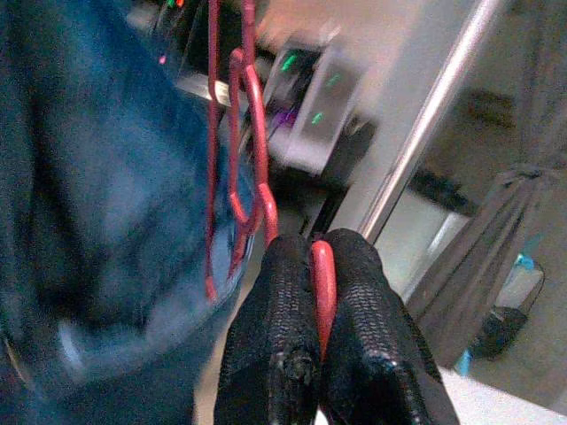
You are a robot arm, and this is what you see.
How far is point (462, 304) beyond point (329, 371) as seen from the camera? Answer: About 107.9cm
How far is point (346, 234) beyond point (399, 314) as seen from the camera? Answer: About 2.2cm
How far is point (462, 304) from point (399, 314)? Answer: About 125.1cm
In this image, is point (376, 322) over 3cm away from the camera? Answer: Yes
How much distance separates the camera from point (249, 301)? Answer: About 6.9cm
Checking: how far is point (280, 293) from my camera right now? Answer: About 6.7cm
Point (346, 234) is how far from point (249, 301)? Answer: About 3.1cm
